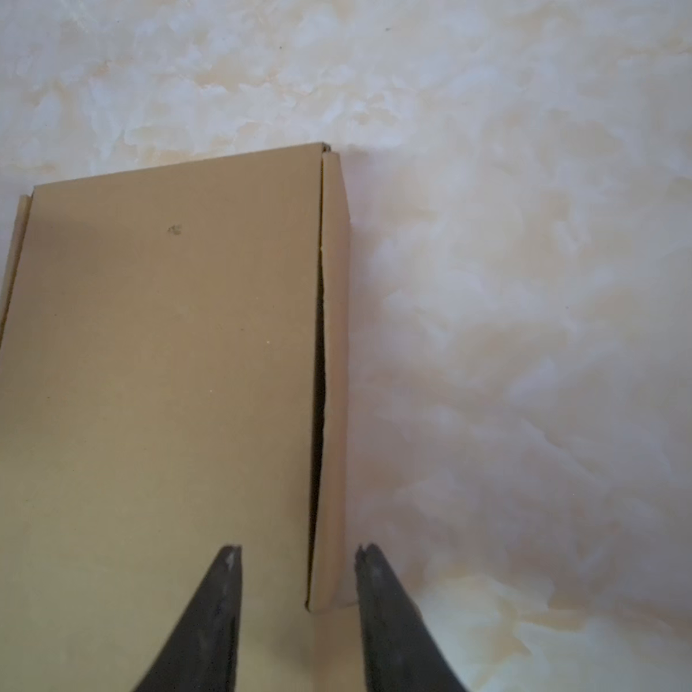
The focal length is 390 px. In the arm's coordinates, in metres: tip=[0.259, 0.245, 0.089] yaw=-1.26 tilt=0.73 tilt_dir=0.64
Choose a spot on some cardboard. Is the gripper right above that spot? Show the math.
Cardboard: pixel (159, 443)
Spot straight below the gripper: (320, 538)
Gap right in the picture ≈ -0.060 m
Gap up in the picture ≈ 0.028 m
Picture right, in the arm's axes = (cos(yaw), sin(yaw)) = (cos(-1.26), sin(-1.26)) = (0.306, -0.952)
Picture up, in the arm's axes = (-sin(yaw), cos(yaw)) = (0.952, 0.306)
Move = gap right × picture right + gap up × picture up = -0.060 × (0.306, -0.952) + 0.028 × (0.952, 0.306) = (0.008, 0.066) m
Target = tip + move = (0.259, 0.245) + (0.008, 0.066) = (0.267, 0.311) m
Distance to move = √(0.008² + 0.066²) = 0.066 m
Lined up (within 0.02 m)? 0.066 ≥ 0.02, so no
